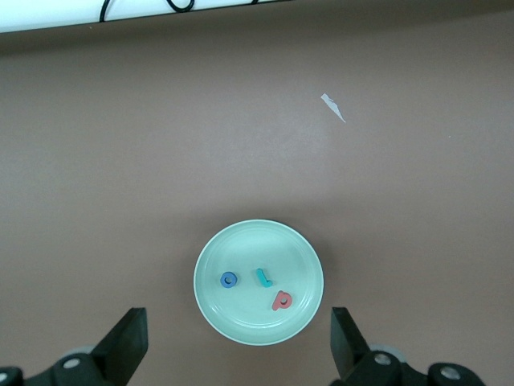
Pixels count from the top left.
The z-distance from the camera to the green plate is 499 millimetres.
The width of the green plate is 198 millimetres.
